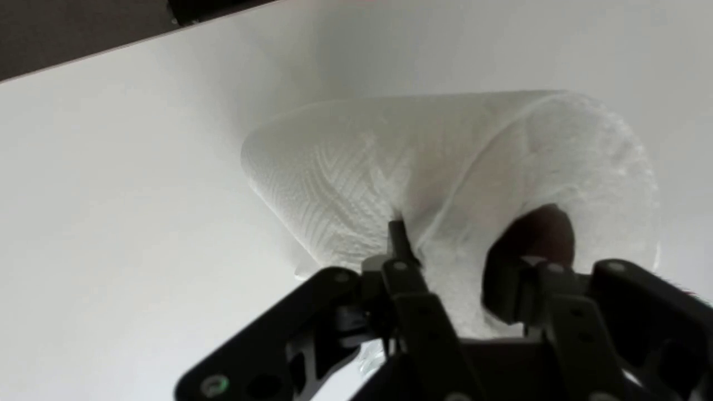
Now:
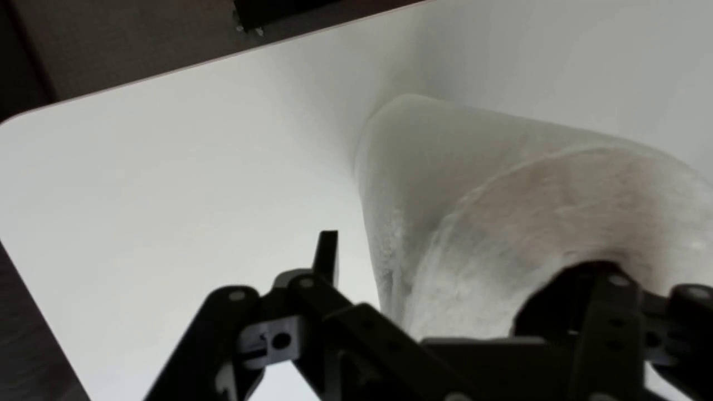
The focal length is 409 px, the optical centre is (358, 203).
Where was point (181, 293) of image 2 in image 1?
[94, 294]
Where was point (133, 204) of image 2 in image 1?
[33, 204]
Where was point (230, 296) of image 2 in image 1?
on the gripper
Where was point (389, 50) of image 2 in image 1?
[289, 41]
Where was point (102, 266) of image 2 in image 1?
[4, 271]
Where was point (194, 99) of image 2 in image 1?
[89, 95]
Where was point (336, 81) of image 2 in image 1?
[238, 72]
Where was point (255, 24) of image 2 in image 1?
[189, 17]
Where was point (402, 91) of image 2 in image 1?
[305, 82]
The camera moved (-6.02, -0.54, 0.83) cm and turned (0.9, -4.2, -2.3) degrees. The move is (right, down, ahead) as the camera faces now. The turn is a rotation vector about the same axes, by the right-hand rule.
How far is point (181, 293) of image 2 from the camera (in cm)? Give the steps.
In image 1: (94, 294)
Lens distortion: small
With the camera's turn undone = (94, 294) rotated by (-0.9, 4.2, 2.3) degrees = (130, 287)
Parallax in x = 130 - 181 = -51 px
Pixels from centre = 130 - 358 = -228 px
Depth = (focal length · move right - pixels from centre · move ahead) / parallax = (409 · (-6.02) - (-228) · 0.83) / (-51) = (-2462.18 - (-189.24)) / (-51) = -2272.94 / (-51) = 44.6 cm
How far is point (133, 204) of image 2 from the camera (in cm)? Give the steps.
In image 1: (33, 204)
Lens distortion: small
With the camera's turn undone = (33, 204) rotated by (-0.9, 4.2, 2.3) degrees = (79, 198)
Parallax in x = 79 - 133 = -54 px
Pixels from centre = 79 - 358 = -279 px
Depth = (focal length · move right - pixels from centre · move ahead) / parallax = (409 · (-6.02) - (-279) · 0.83) / (-54) = (-2462.18 - (-231.57)) / (-54) = -2230.61 / (-54) = 41.3 cm
